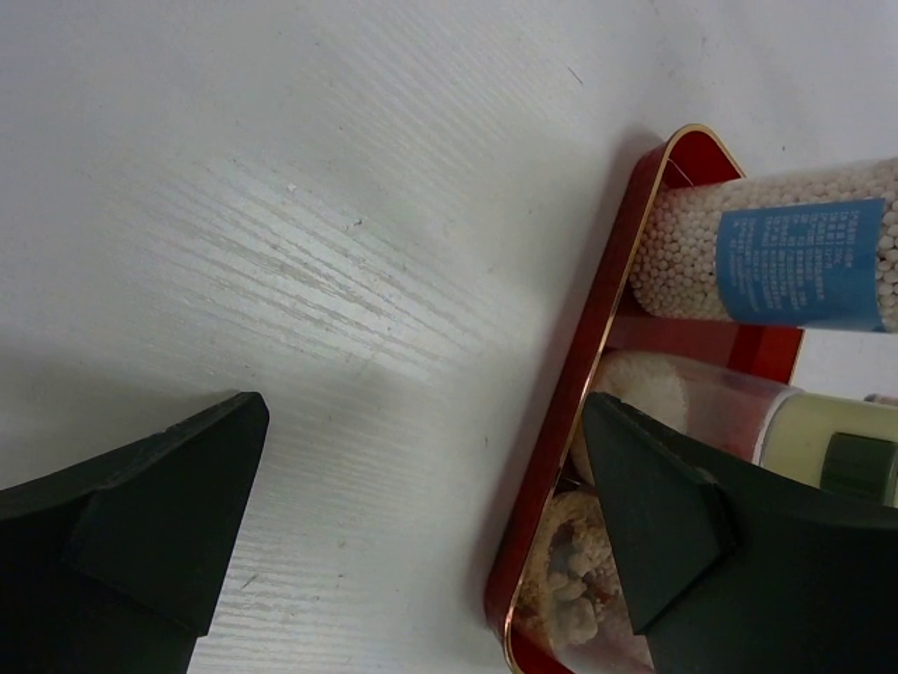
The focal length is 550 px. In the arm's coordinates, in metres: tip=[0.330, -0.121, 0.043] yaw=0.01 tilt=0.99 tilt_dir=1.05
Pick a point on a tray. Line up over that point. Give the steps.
Tray: pixel (693, 157)
Spot straight below the gripper: (365, 392)
Offset right in the image ~ 0.163 m
Offset up in the image ~ 0.094 m
Image right, in the arm's axes = (cos(yaw), sin(yaw)) = (cos(0.01), sin(0.01)) = (1.000, 0.010)
Image up, in the arm's axes = (-sin(yaw), cos(yaw)) = (-0.010, 1.000)
Move = offset right * image right + offset up * image up = 0.163 * (1.000, 0.010) + 0.094 * (-0.010, 1.000) = (0.162, 0.096) m
Target = tip + move = (0.330, -0.121) + (0.162, 0.096) = (0.492, -0.025) m
Length of the move = sqrt(0.162**2 + 0.096**2) = 0.188 m
Lined up before moving (within 0.02 m)? 0.188 >= 0.02, so no
